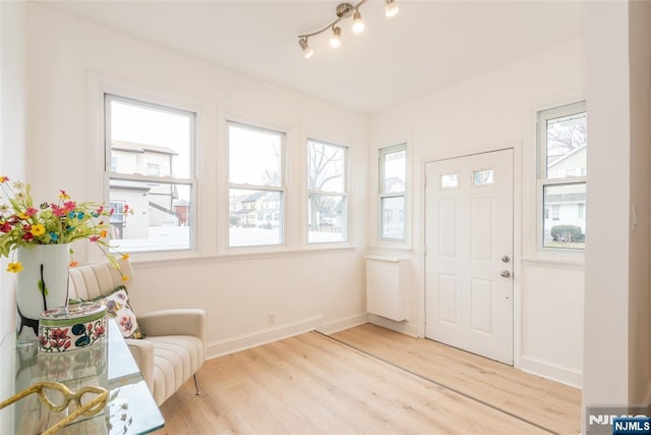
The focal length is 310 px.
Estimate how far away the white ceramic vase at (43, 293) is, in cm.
125.0
